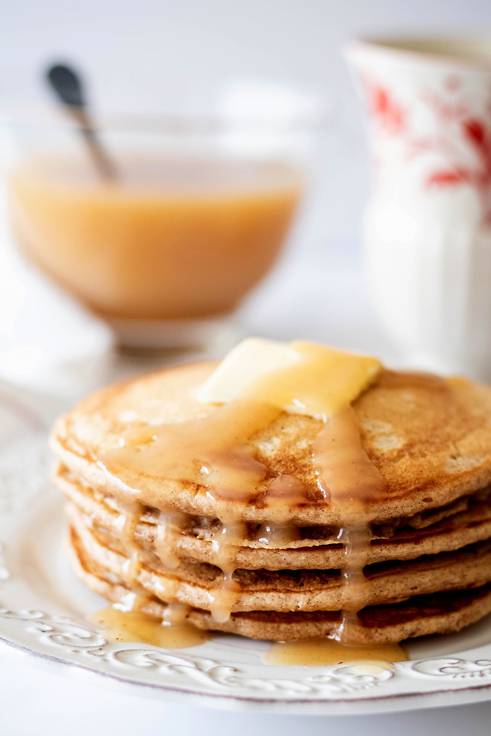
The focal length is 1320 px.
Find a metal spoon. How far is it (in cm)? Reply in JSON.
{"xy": [82, 115], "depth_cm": 46.3}
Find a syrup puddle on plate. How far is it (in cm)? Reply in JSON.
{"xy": [335, 654], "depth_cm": 29.6}
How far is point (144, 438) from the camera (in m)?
0.316
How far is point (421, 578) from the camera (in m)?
0.303
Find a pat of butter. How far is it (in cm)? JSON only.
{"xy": [291, 376], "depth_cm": 33.0}
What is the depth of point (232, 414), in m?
0.319
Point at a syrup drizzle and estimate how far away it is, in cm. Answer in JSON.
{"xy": [350, 503], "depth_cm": 29.3}
